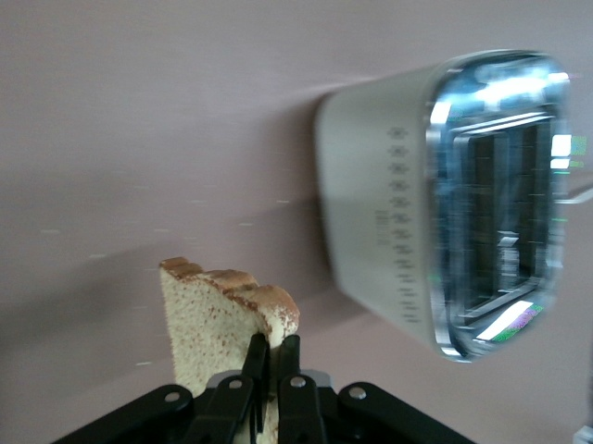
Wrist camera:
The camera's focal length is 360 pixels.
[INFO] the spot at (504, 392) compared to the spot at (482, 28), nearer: the spot at (482, 28)
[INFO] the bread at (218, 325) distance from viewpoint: 6.9 inches
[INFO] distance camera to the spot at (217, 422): 3.6 inches
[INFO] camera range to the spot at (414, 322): 11.8 inches
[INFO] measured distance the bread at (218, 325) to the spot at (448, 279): 7.0 inches
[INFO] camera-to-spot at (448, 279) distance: 10.5 inches
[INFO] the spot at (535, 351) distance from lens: 27.0 inches
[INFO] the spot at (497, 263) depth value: 11.8 inches
